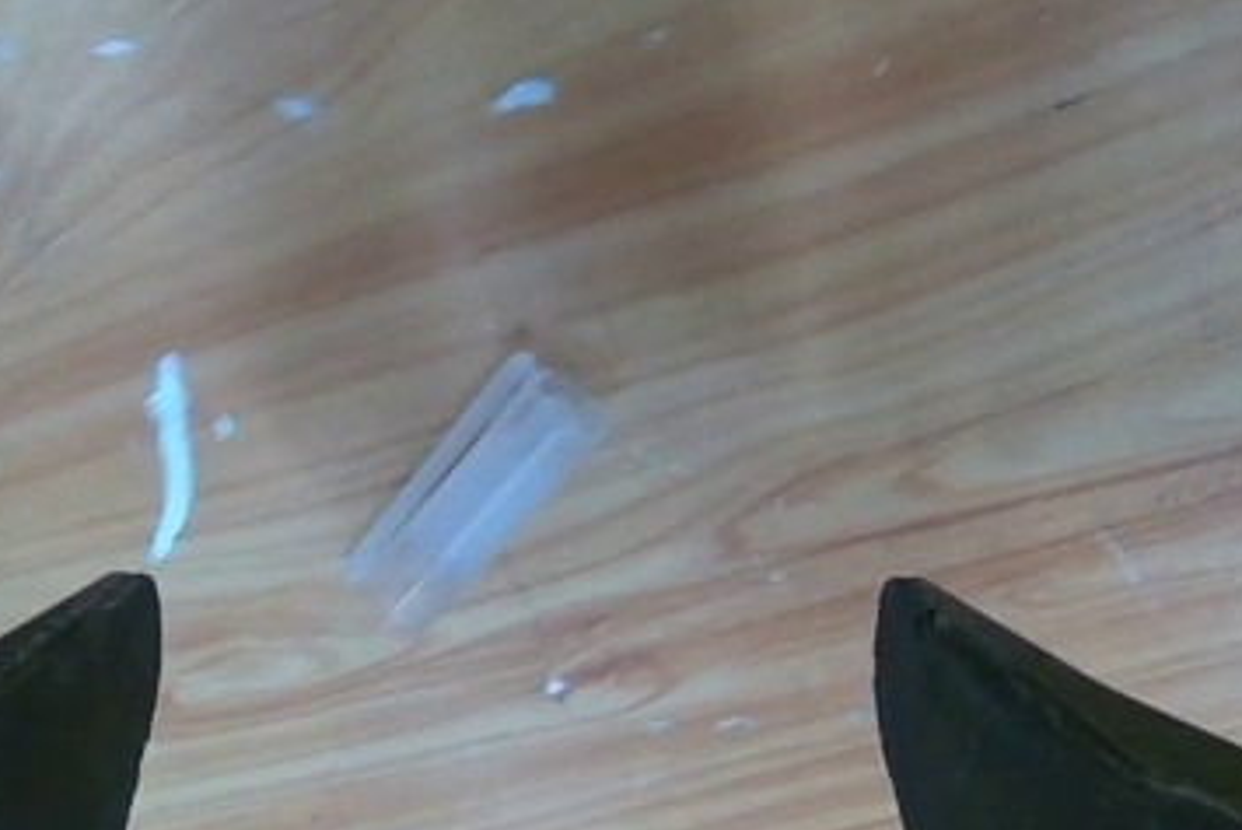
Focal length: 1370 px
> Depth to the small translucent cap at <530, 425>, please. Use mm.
171 mm
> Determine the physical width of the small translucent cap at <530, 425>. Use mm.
15 mm
